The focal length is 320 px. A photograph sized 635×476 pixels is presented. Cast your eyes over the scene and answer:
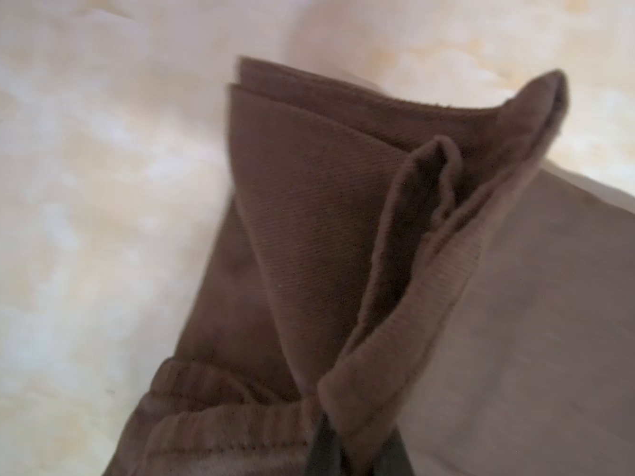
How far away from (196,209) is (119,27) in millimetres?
90

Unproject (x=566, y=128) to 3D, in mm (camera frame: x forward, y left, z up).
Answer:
(168, -143, 59)

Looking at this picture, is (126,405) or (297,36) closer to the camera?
(297,36)

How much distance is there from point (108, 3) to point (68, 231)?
110 mm

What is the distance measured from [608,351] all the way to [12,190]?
33.9 centimetres

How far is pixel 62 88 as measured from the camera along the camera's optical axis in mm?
177

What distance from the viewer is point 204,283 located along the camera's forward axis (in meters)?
0.181

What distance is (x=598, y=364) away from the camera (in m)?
0.167

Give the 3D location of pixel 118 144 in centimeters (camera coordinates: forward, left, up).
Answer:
(18.0, 10.2, 4.5)

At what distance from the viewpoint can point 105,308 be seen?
0.632ft

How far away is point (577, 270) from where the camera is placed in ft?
0.546

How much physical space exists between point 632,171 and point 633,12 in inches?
3.24

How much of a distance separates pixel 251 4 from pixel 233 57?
26 mm

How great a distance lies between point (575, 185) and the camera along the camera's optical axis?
0.555ft

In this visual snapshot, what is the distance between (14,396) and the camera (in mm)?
202

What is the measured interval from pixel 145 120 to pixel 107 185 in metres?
0.038

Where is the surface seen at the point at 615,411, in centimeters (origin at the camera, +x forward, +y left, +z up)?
(17.0, -17.9, -9.8)

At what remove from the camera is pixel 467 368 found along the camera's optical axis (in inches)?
6.72

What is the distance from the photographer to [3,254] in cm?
19.0

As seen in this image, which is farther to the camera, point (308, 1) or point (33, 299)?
point (33, 299)

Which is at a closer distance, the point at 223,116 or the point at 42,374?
the point at 223,116
